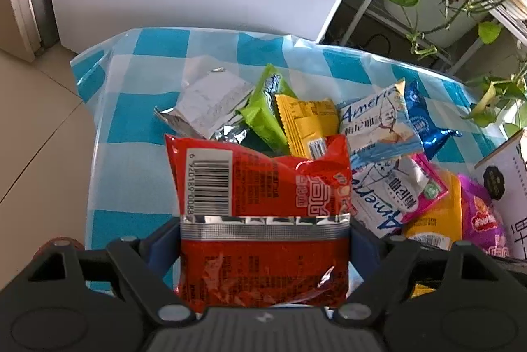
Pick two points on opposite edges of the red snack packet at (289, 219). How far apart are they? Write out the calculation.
True size ~ 7.3 cm
Edge pixels: (181, 223), (349, 217)
Size in the image = sqrt((349 - 181)**2 + (223 - 217)**2) = 168 px
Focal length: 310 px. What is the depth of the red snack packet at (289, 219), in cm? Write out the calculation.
Depth = focal length * true size / size in the image = 310 * 7.3 / 168 = 13.5 cm
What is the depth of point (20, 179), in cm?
42.6
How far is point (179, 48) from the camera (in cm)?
29.8
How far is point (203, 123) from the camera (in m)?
0.210
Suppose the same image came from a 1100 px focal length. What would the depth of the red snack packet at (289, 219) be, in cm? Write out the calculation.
Depth = focal length * true size / size in the image = 1100 * 7.3 / 168 = 47.8 cm
